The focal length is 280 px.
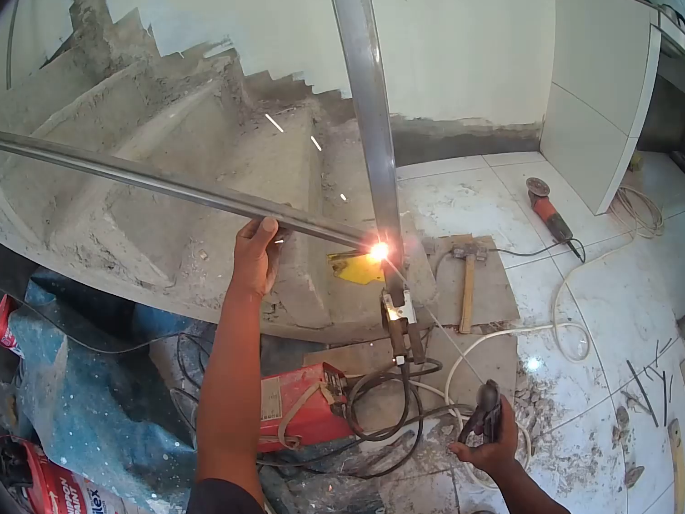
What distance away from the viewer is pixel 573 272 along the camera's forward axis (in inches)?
26.45

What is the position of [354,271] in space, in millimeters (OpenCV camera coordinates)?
(20, 24, 470)

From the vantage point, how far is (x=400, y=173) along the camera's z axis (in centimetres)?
110.1

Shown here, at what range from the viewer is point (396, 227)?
1.264 ft

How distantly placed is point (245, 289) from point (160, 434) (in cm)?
53.4

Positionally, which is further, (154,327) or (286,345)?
(154,327)

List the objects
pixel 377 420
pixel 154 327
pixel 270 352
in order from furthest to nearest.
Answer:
pixel 154 327 > pixel 270 352 > pixel 377 420

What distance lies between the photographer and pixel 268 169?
64.9 centimetres

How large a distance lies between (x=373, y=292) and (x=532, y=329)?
1.536 feet

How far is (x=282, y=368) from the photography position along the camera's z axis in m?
0.707

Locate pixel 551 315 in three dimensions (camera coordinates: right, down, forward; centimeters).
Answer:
(59.9, 17.0, 62.7)

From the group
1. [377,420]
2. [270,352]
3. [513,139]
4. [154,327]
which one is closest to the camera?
[377,420]

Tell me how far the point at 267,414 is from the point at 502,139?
4.407 feet

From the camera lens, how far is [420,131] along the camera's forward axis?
1.021 meters

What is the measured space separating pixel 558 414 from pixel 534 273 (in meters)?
0.437

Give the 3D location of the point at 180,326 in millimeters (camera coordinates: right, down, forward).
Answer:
(-584, 249, 859)

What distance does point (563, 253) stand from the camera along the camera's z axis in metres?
0.718

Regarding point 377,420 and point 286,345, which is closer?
point 377,420

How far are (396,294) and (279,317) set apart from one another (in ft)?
0.820

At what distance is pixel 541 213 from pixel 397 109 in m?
0.663

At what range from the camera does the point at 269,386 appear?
49.5 centimetres

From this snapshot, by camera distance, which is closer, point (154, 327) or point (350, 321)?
point (350, 321)

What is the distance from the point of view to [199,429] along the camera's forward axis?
0.275 meters
